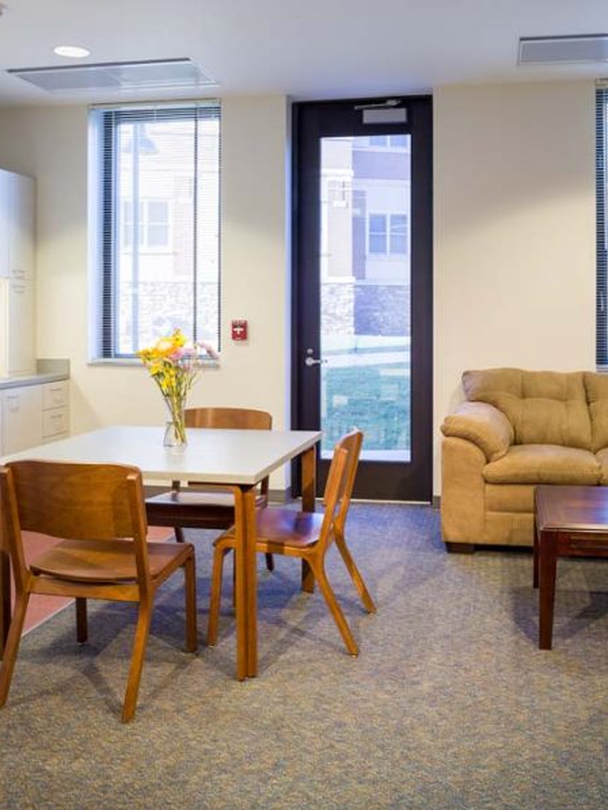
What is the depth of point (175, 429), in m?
3.283
